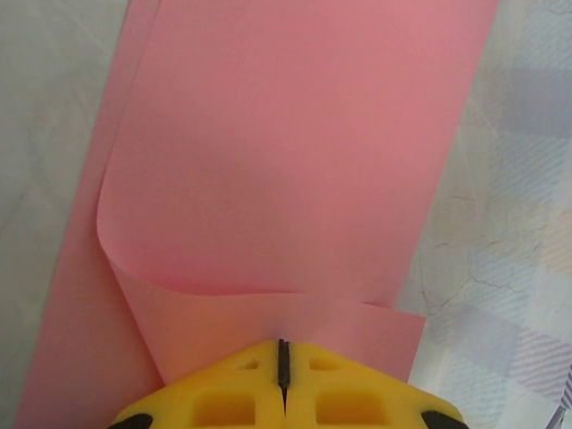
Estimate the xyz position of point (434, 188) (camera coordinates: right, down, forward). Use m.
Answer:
(0.046, -0.008, 0.134)

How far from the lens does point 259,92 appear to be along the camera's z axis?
75mm

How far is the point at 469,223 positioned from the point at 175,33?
13.5 centimetres

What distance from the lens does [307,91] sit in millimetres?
84

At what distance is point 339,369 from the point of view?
7.6 centimetres

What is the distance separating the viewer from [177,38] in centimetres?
6.1

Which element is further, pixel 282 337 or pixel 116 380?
pixel 282 337

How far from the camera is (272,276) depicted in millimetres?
89

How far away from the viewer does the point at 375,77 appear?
0.099 metres

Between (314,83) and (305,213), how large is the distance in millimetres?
27

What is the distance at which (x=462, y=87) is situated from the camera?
13.2 cm

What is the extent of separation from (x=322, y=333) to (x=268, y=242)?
33 millimetres

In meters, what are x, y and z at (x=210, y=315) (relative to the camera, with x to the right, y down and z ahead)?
(-0.014, 0.019, 0.079)

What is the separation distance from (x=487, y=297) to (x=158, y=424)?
0.180m

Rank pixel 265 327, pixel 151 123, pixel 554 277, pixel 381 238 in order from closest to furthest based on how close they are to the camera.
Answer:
pixel 151 123 → pixel 265 327 → pixel 381 238 → pixel 554 277

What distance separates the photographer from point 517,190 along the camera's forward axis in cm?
19.6

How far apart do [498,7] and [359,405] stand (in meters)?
0.131

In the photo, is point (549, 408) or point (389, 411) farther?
point (549, 408)

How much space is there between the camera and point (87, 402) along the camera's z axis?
65 mm

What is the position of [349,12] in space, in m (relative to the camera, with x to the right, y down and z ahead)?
(0.013, -0.042, 0.087)

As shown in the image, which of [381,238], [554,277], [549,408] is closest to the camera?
[381,238]

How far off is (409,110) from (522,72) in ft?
0.274

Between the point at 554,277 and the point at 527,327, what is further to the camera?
the point at 554,277
